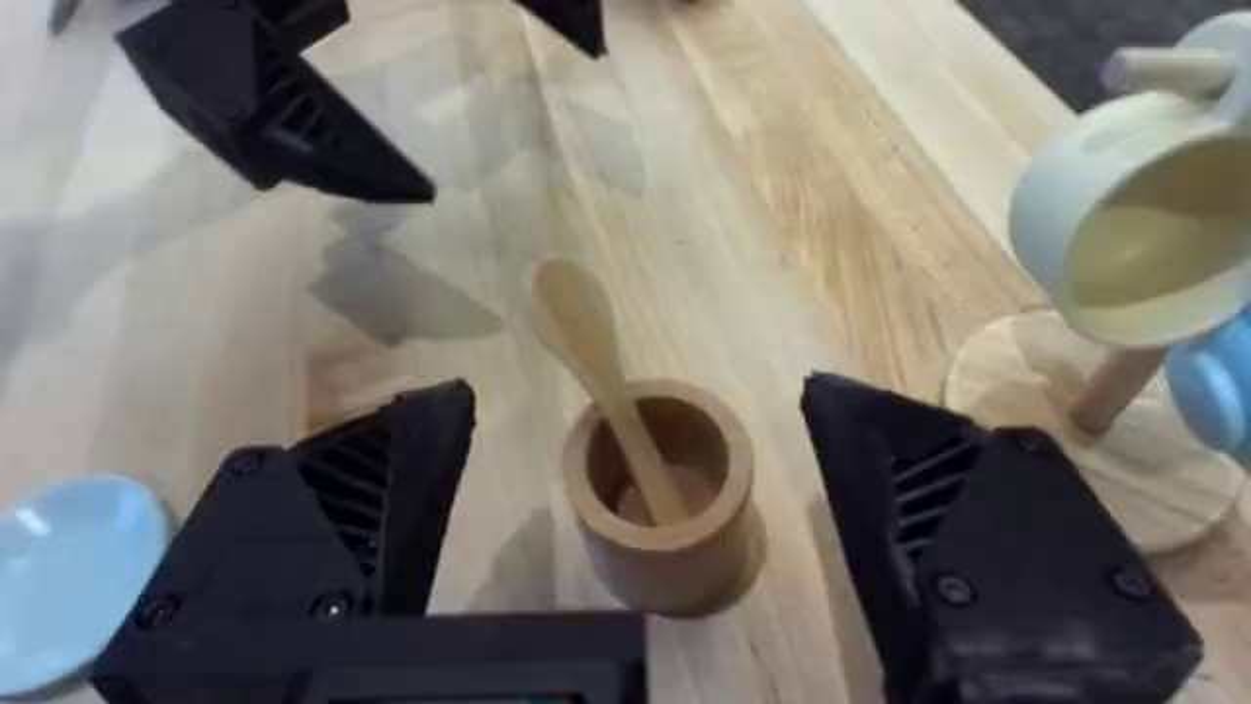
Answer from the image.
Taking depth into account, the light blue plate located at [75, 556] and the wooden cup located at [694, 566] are 23.6 centimetres apart.
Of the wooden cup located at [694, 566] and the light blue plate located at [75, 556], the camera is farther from the light blue plate.
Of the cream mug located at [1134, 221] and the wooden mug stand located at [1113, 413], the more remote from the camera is the wooden mug stand.
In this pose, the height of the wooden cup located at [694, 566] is 5.8 centimetres.
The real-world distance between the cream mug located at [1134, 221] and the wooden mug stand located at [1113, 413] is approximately 9.3 centimetres.
